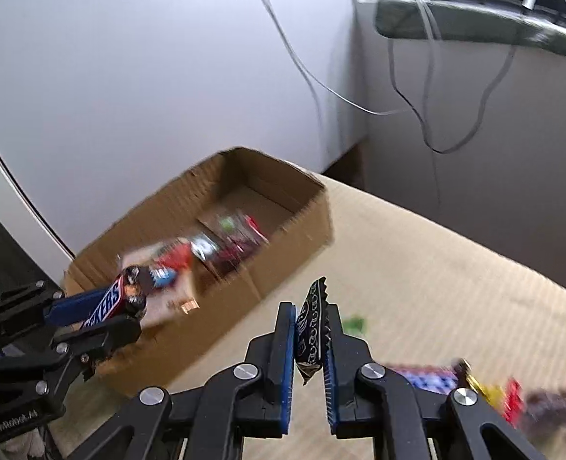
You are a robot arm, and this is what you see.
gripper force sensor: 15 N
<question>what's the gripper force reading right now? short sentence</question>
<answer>The gripper force reads 15 N.</answer>
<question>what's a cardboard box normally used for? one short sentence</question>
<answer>It's used for storing or carrying things.</answer>
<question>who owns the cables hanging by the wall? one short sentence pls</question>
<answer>I can't tell who owns the cables from a photo.</answer>
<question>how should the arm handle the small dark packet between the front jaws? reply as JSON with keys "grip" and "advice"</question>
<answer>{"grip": "light", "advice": "hold it gently and move smoothly so it doesn't slip or tear"}</answer>
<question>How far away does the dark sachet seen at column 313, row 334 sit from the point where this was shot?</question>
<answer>0.100m or so.</answer>
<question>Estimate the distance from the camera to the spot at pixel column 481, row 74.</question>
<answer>Roughly 0.378m from the viewpoint.</answer>
